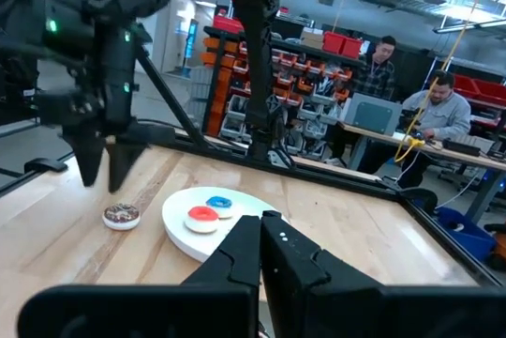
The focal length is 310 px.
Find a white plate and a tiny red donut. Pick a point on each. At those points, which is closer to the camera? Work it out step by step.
White plate: at (197, 244), depth: about 38.3 cm
Tiny red donut: at (201, 214), depth: about 42.9 cm
Comparison: 38.3 < 42.9
Answer: white plate
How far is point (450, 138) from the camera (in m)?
2.064
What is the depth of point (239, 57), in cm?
221.6
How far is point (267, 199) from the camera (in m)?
0.581
